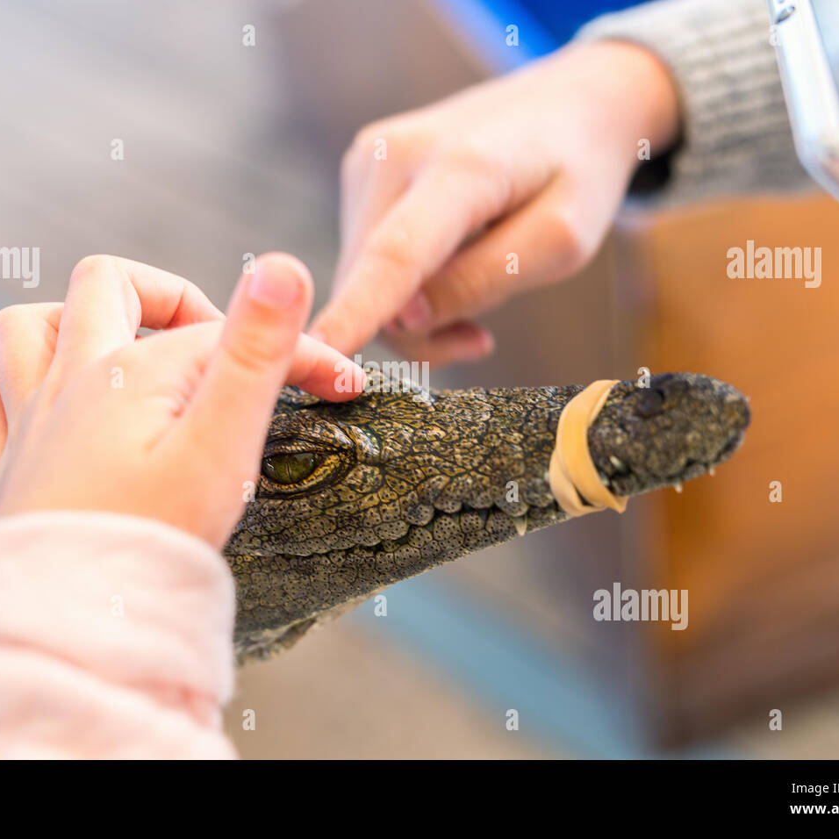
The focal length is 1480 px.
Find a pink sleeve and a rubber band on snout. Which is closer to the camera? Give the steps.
Pink sleeve: at (61, 642), depth ≈ 32.7 cm
Rubber band on snout: at (577, 456), depth ≈ 40.8 cm
Depths: 32.7 < 40.8
Closer to the camera: pink sleeve
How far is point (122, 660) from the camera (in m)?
0.331
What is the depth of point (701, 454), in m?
0.400
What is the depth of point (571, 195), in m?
0.549
